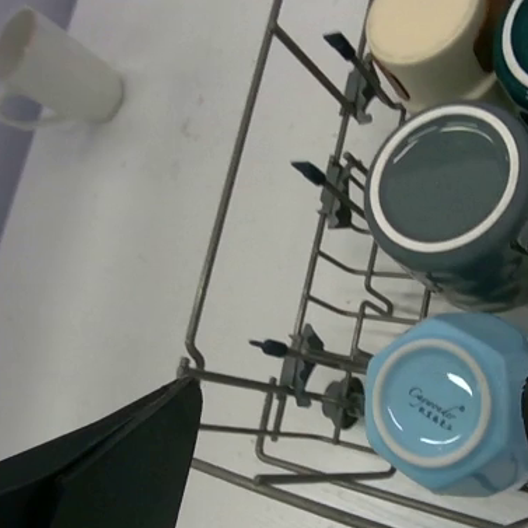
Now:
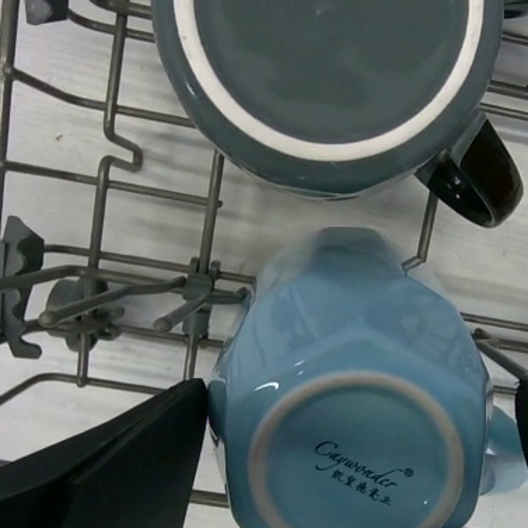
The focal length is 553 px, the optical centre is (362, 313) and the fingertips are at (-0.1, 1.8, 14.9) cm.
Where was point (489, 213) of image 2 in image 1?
out of view
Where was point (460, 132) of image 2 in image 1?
[519, 228]
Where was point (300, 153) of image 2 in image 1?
[427, 249]
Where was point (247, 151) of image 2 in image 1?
[404, 257]
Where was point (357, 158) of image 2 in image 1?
[456, 247]
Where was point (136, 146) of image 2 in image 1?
[389, 301]
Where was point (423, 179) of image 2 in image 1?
out of view
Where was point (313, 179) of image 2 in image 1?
[437, 264]
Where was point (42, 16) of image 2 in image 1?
[334, 224]
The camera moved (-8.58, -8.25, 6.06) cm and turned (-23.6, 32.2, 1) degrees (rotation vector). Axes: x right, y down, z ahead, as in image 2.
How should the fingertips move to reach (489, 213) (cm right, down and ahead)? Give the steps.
In image 1: out of view, so can't triangulate
Estimated depth ~ 18.7 cm
Right of the camera = (x - centre x) * depth / focal length = (489 - 362) * 18.7 / 553 = 4.3 cm
Down from the camera = (y - centre y) * depth / focal length = (213 - 313) * 18.7 / 553 = -3.4 cm
Offset = (right, down, depth) - fingertips = (4.3, -3.4, 18.7) - (-0.1, 1.8, 14.9) = (4.4, -5.2, 3.8) cm
Between the fingers? no
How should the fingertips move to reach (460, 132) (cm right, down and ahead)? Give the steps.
In image 1: (519, 228)
Lens distortion: small
With the camera's turn undone = (519, 228) rotated by (23.6, -32.2, -1) degrees = (190, -44)
Disparity in x = 190 - 460 = -270 px
Pixels from centre = 190 - 362 = -172 px
Depth = (focal length * move right - pixels from centre * move ahead) / disparity = (553 * (-8.58) - (-172) * 6.06) / (-270) = (-4744.74 - (-1042.32)) / (-270) = -3702.42 / (-270) = 13.7 cm
Right of the camera = (x - centre x) * depth / focal length = (460 - 362) * 13.7 / 553 = 2.4 cm
Down from the camera = (y - centre y) * depth / focal length = (132 - 313) * 13.7 / 553 = -4.5 cm
Offset = (right, down, depth) - fingertips = (2.4, -4.5, 13.7) - (-0.1, 1.8, 14.9) = (2.5, -6.3, -1.2) cm
Between the fingers? no
